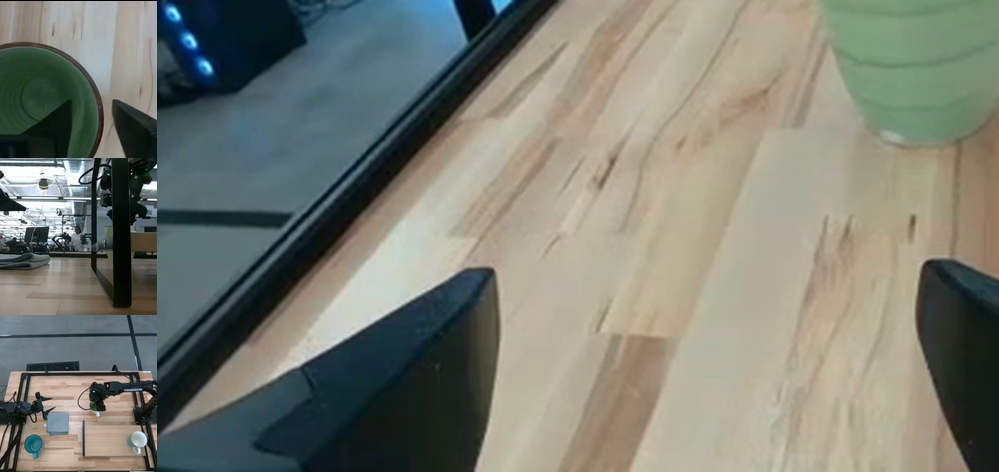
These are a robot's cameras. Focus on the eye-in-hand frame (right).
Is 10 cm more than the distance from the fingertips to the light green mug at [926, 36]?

no

